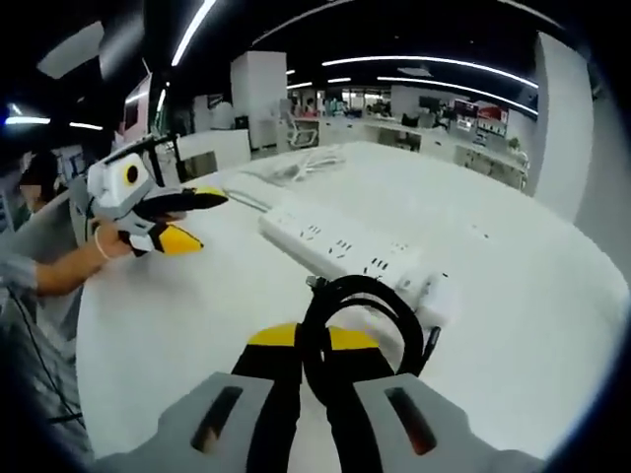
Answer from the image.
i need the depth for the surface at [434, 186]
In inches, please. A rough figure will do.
~18 inches
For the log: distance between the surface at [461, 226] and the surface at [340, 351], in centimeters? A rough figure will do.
~34 centimeters
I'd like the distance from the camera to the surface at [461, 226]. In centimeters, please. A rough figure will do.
~30 centimeters
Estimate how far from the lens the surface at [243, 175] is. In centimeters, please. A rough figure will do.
~54 centimeters
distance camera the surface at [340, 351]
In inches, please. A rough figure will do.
~3 inches
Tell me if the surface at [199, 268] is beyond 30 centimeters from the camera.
No
